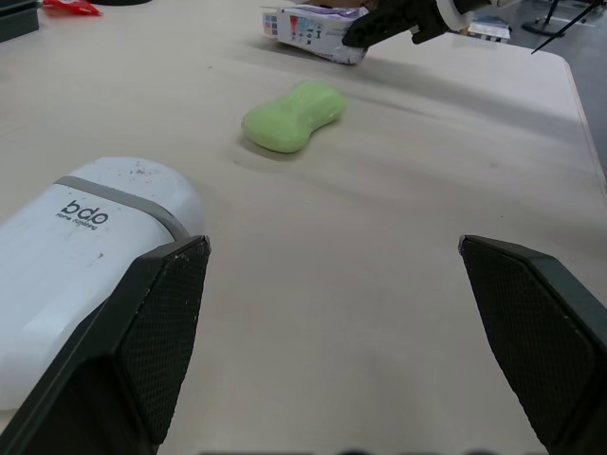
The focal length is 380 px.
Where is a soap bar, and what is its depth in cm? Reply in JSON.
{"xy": [291, 115], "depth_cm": 25.7}
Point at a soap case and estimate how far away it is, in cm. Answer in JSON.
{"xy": [76, 256], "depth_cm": 12.7}
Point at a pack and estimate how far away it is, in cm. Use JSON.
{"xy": [313, 22], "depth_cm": 38.0}
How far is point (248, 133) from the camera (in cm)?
25.9
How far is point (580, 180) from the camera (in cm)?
28.0
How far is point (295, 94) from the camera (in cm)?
27.3
